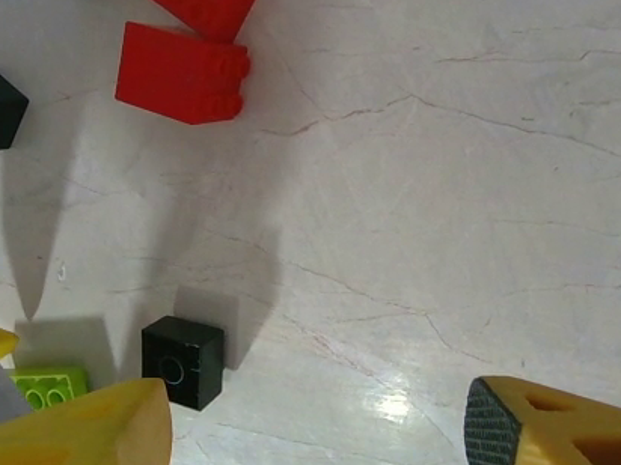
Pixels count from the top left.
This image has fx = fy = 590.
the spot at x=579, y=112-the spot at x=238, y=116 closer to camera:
the spot at x=579, y=112
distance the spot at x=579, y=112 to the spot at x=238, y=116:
13 cm
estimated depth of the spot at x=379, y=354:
25 cm
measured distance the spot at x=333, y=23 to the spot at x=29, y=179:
18 cm
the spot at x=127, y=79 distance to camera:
23 cm
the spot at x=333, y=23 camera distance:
22 cm
